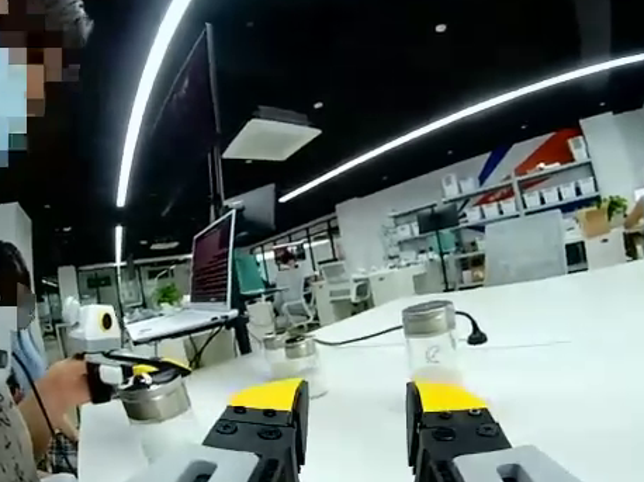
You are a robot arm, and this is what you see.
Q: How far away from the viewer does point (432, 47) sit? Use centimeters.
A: About 228.9 cm.
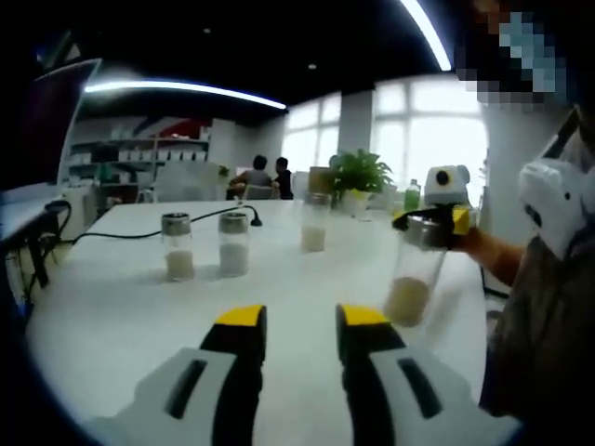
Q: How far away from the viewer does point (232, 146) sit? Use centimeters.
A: About 481.5 cm.
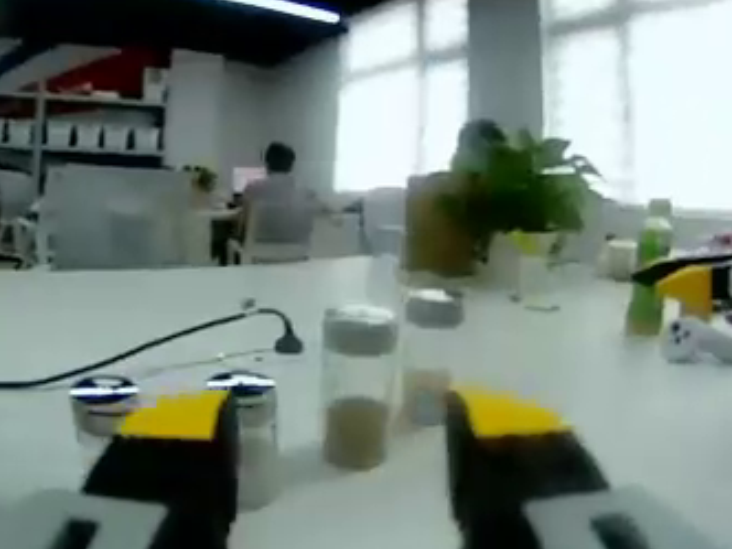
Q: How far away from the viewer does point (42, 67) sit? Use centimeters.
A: About 364.0 cm.
